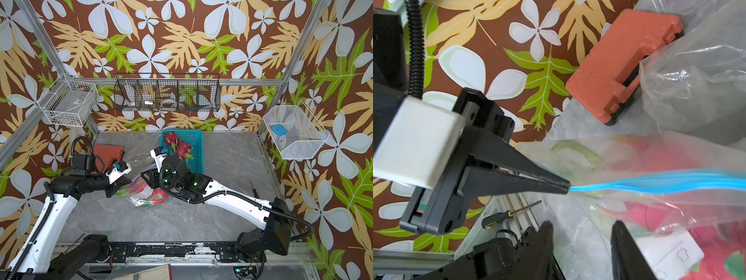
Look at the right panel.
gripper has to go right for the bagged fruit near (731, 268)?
Yes.
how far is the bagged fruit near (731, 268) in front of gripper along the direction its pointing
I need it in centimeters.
About 4.6 centimeters.
